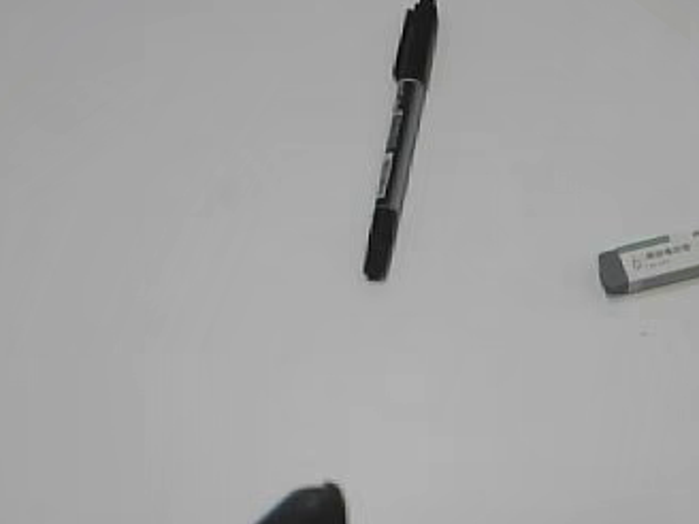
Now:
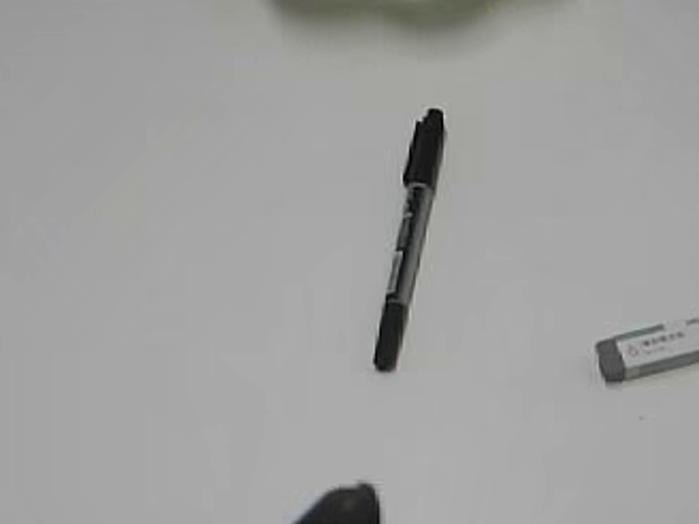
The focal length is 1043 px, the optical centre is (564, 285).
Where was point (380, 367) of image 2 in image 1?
[369, 277]
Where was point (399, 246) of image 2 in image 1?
[389, 147]
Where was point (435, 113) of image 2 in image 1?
[428, 0]
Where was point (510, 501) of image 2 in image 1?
[505, 420]
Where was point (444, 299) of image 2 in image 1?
[436, 204]
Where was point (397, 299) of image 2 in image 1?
[388, 204]
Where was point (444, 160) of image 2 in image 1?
[437, 53]
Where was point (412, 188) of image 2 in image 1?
[403, 83]
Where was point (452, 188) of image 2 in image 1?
[446, 83]
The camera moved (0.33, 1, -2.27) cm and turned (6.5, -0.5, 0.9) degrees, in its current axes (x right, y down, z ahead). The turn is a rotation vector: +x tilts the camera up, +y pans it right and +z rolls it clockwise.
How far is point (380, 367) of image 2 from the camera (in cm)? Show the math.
In image 1: (369, 277)
Lens distortion: small
Corrected for the turn = (369, 277) rotated by (-6.5, 0.5, -0.9) degrees = (378, 399)
Parallax in y = 399 - 367 = 32 px
Pixels from centre = 399 - 285 = 114 px
Depth = (focal length * move down - pixels from centre * move ahead) / parallax = (1043 * 1 - 114 * (-2.27)) / 32 = (1043 - (-258.78)) / 32 = 1301.78 / 32 = 40.7 cm
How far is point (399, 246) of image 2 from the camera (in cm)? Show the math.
In image 1: (389, 147)
Lens distortion: small
Corrected for the turn = (389, 147) rotated by (-6.5, 0.5, -0.9) degrees = (399, 269)
Parallax in y = 269 - 246 = 23 px
Pixels from centre = 269 - 285 = -16 px
Depth = (focal length * move down - pixels from centre * move ahead) / parallax = (1043 * 1 - (-16) * (-2.27)) / 23 = (1043 - 36.32) / 23 = 1006.68 / 23 = 43.8 cm
